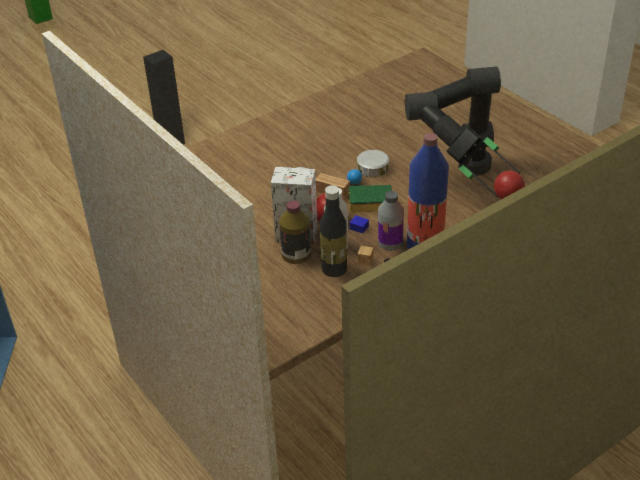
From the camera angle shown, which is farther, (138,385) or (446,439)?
(138,385)

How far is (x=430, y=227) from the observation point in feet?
7.306

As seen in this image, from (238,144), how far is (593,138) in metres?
1.743

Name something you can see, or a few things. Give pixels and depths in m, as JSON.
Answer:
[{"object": "box", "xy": [297, 191], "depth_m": 2.234}, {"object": "bottle", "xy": [295, 234], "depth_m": 2.222}]

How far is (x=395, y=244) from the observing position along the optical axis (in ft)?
7.531

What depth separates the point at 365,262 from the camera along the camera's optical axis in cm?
226.6

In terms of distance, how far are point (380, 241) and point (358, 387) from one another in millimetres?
648

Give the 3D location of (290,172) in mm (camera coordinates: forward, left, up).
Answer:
(2255, 69, 157)

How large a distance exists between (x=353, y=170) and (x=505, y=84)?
1.828 metres

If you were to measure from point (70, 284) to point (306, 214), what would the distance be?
1288 millimetres

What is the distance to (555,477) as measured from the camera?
8.284ft

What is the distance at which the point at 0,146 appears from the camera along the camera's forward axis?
3.907 m

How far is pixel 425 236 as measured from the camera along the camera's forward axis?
2.244m

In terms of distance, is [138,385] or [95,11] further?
[95,11]

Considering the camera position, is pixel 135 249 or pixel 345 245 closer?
pixel 345 245

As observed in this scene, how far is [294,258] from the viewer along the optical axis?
2269mm

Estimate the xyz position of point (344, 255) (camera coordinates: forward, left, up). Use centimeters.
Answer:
(221.4, -5.6, -3.5)

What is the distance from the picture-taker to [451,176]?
252.7 centimetres
